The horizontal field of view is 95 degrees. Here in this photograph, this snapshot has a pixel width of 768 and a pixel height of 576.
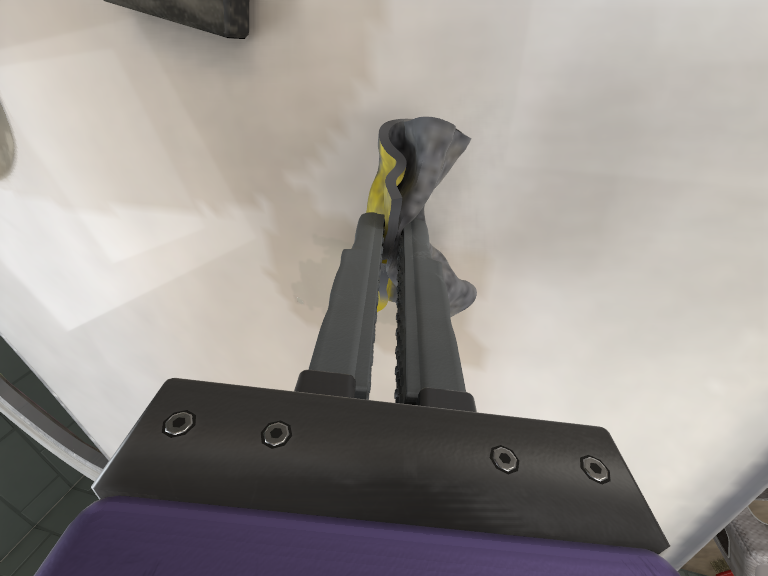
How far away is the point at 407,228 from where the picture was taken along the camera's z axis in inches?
5.95

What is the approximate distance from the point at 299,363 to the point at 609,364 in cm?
26.8

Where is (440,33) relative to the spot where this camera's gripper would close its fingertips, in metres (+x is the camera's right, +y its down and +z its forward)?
(0.025, -0.104, 0.015)

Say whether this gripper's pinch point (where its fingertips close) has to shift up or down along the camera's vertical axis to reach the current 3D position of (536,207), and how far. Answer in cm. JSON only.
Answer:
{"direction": "up", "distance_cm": 2.3}

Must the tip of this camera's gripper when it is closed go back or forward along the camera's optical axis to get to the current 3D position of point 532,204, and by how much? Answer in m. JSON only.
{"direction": "forward", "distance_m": 0.049}

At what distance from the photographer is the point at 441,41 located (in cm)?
18.2

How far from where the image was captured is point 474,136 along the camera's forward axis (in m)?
0.203

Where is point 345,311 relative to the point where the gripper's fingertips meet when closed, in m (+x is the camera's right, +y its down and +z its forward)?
(-0.014, 0.033, -0.067)

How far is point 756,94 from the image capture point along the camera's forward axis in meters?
0.164

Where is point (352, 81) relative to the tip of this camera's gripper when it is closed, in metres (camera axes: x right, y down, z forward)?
(-0.022, -0.092, 0.037)

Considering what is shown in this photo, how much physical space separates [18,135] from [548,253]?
41.8 cm

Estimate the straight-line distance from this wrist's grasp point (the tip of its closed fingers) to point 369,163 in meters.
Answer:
0.081

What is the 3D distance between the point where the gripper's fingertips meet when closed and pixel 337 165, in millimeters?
92

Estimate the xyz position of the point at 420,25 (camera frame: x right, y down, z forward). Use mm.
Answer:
(19, -134, 181)

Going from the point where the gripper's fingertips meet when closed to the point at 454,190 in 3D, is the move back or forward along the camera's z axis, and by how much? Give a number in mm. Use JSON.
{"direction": "forward", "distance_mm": 56}

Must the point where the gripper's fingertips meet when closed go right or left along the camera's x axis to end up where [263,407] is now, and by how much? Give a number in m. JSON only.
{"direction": "left", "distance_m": 0.024}

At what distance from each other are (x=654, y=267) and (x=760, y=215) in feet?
0.170

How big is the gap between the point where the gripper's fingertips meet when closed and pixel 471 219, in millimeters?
85

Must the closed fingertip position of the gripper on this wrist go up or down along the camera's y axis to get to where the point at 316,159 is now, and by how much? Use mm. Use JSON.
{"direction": "up", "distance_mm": 59}

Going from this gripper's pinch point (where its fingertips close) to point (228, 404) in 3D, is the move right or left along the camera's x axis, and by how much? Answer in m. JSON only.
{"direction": "left", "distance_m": 0.030}
